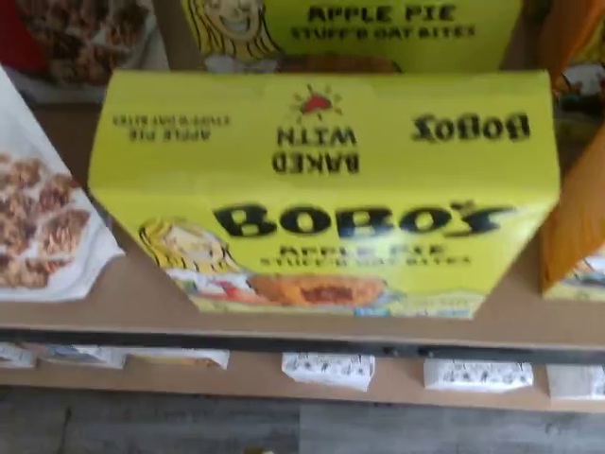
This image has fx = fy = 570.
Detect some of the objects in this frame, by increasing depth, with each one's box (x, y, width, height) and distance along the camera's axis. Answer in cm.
yellow green snack box: [90, 72, 469, 246], 18.7 cm
orange box: [541, 126, 64, 175], 26.8 cm
orange box: [539, 0, 66, 140], 27.6 cm
yellow green snack box: [181, 0, 342, 73], 28.4 cm
white granola bag: [0, 67, 123, 235], 29.4 cm
white granola bag: [2, 0, 157, 104], 33.2 cm
small white box: [424, 359, 109, 34], 76.1 cm
small white box: [282, 353, 93, 39], 77.1 cm
small white box: [546, 365, 59, 35], 84.1 cm
small white box: [0, 342, 36, 27], 90.6 cm
small white box: [119, 347, 111, 23], 91.5 cm

